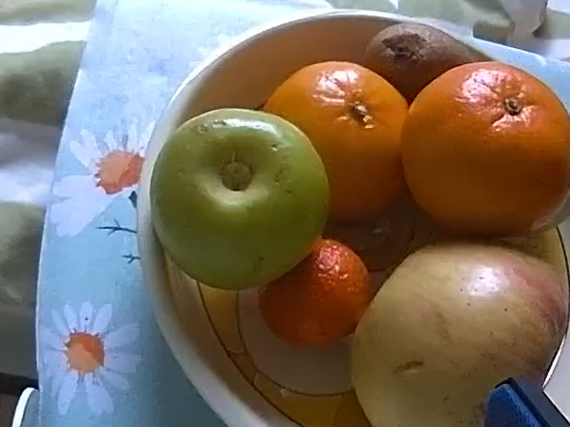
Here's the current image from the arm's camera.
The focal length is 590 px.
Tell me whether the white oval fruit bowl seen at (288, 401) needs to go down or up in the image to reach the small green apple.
up
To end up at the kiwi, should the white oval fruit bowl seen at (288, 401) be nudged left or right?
right
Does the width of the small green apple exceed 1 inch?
yes
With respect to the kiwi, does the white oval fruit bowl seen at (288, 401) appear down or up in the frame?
down
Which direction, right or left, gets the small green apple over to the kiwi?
right
